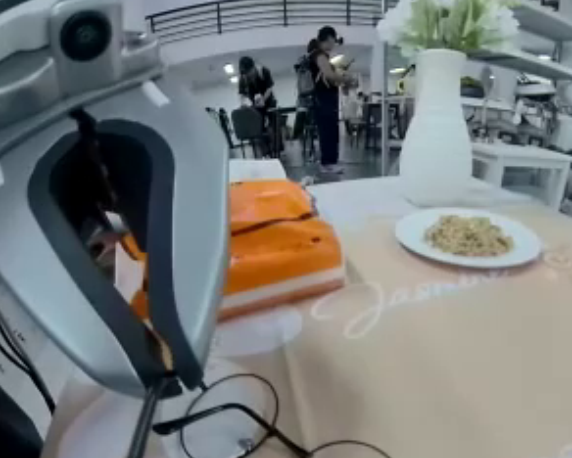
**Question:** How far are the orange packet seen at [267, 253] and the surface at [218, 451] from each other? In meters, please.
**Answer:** 0.13 meters

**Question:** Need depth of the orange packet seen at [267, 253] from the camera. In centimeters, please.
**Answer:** The camera is 22 centimeters from the orange packet seen at [267, 253].

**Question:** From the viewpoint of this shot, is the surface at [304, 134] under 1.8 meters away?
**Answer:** No.

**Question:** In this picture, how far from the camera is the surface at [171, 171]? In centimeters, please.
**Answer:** About 11 centimeters from the camera.

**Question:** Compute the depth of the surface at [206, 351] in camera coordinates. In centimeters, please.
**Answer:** 8 centimeters.

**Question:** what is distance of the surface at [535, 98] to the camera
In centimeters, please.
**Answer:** Roughly 195 centimeters.

